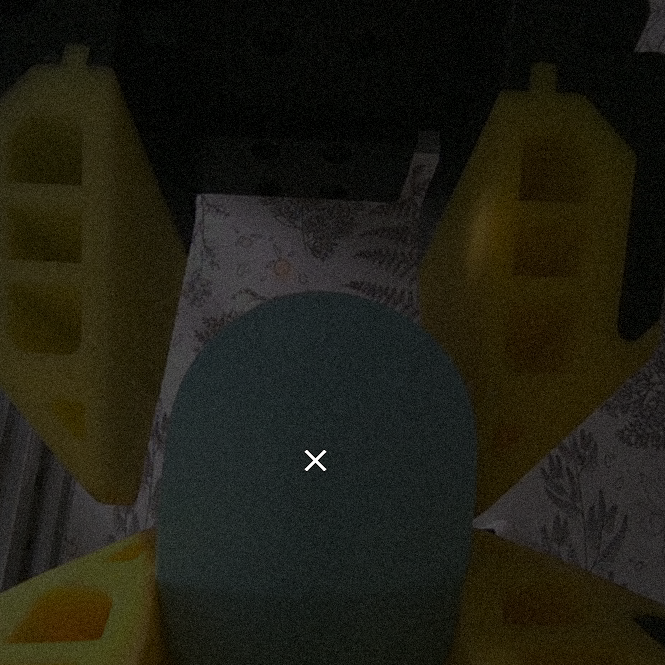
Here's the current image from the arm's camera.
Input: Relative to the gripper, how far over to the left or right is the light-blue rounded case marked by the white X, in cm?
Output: 0.1 centimeters to the right
